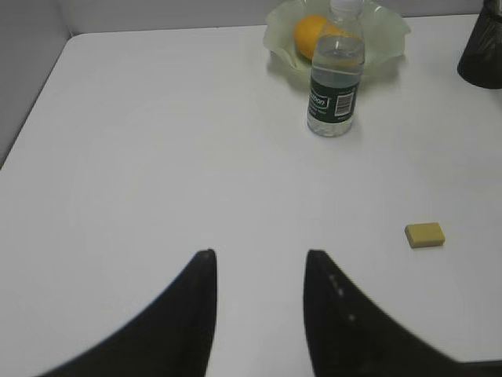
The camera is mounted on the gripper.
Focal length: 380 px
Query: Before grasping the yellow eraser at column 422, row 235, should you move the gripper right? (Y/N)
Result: Y
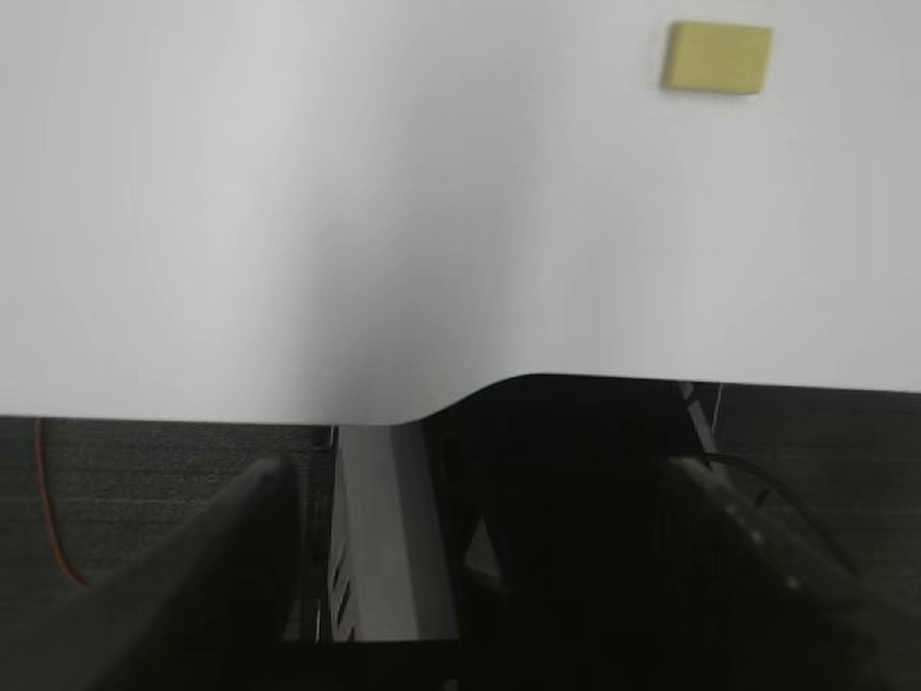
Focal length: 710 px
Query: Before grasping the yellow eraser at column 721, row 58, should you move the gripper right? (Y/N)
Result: Y
